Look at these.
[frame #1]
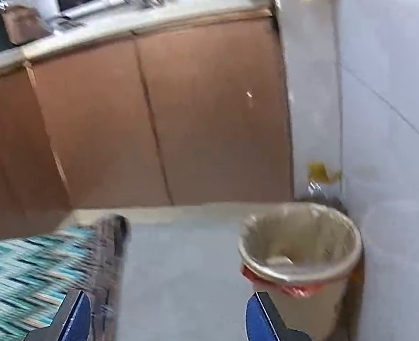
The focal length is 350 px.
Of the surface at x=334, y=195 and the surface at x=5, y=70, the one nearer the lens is the surface at x=334, y=195.
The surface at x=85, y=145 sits 128.8 centimeters from the camera.
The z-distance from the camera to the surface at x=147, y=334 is 87.5 centimeters.
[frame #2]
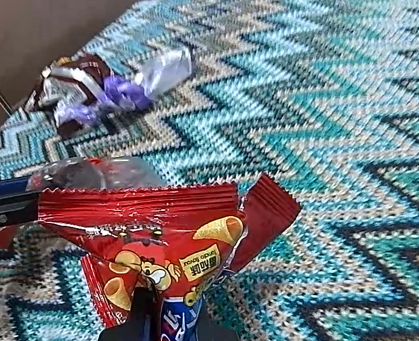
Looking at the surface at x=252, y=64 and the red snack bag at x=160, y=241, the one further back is the surface at x=252, y=64.
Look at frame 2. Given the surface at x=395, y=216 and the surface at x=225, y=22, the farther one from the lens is the surface at x=225, y=22.
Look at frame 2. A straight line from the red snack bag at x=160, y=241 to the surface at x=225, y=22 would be 33.0 centimeters long.
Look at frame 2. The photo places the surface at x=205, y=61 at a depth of 31.7 centimeters.
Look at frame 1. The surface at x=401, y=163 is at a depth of 44.6 centimeters.
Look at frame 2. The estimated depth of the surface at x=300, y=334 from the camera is 12.9 centimeters.
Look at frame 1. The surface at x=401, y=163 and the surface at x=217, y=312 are 68.0 centimeters apart.
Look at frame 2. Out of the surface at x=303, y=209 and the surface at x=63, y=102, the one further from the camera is the surface at x=63, y=102.
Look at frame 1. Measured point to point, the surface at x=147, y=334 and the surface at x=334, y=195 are 62.5 centimeters apart.
